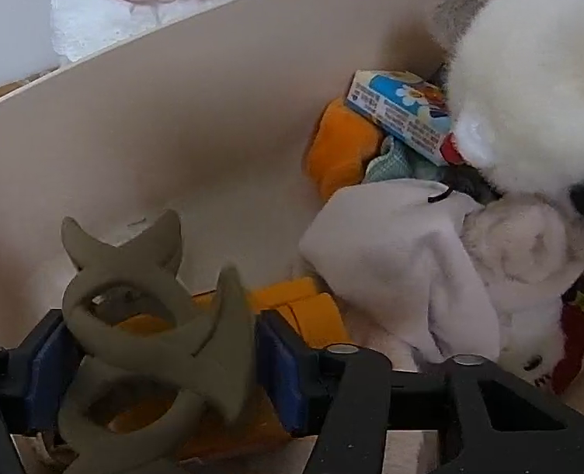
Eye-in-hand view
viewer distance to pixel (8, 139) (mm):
199
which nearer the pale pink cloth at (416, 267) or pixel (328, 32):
pale pink cloth at (416, 267)
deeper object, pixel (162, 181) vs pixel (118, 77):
pixel (162, 181)
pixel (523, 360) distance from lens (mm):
217
